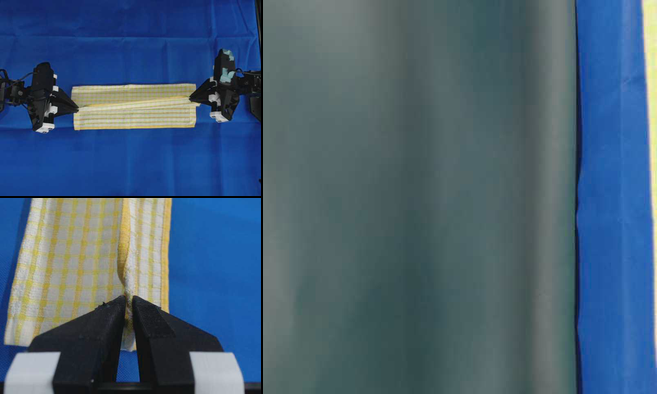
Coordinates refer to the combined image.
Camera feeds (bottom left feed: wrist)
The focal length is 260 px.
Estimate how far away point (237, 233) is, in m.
0.29
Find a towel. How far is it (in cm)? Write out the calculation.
Pixel: (81, 259)
Opposite edges: (15, 271), (168, 275)
Apparent span = sqrt((168 - 15)**2 + (275 - 271)**2) = 153 px
Real span ~ 13.5 cm
Depth = focal length * real span / apparent span = 260 * 13.5 / 153 = 22.9 cm
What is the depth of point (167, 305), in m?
0.24
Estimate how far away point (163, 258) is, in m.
0.25
